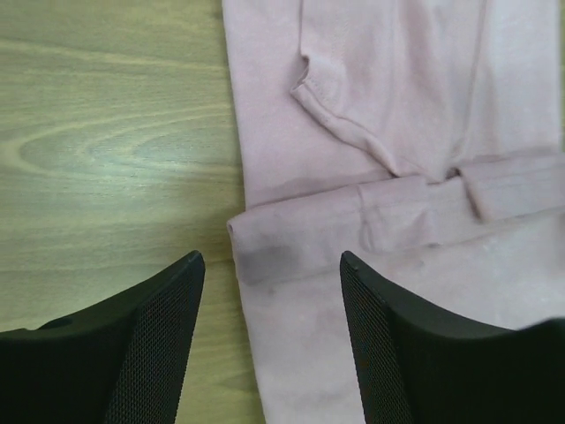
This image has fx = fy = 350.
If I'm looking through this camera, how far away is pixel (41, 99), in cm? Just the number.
18.0
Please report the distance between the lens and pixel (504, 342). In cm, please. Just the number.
4.1
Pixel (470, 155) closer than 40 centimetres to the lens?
Yes.
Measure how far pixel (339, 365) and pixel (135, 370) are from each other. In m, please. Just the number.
0.176
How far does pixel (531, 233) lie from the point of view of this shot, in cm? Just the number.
25.5
